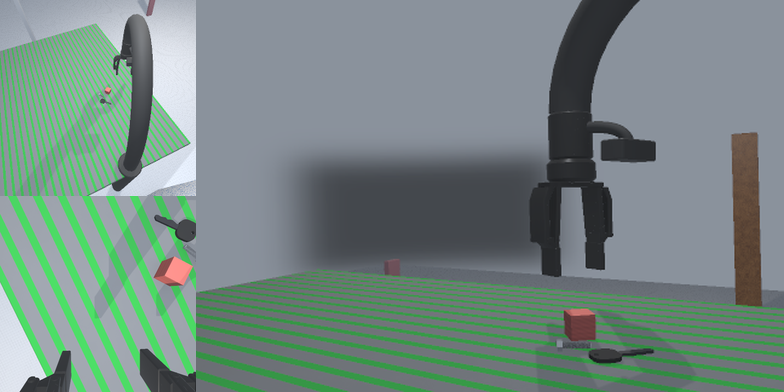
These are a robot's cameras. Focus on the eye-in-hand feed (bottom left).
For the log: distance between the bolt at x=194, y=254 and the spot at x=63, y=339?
197 mm

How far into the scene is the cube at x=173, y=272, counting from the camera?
157 mm

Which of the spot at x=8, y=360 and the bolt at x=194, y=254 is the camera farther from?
the spot at x=8, y=360

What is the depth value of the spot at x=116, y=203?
173 mm

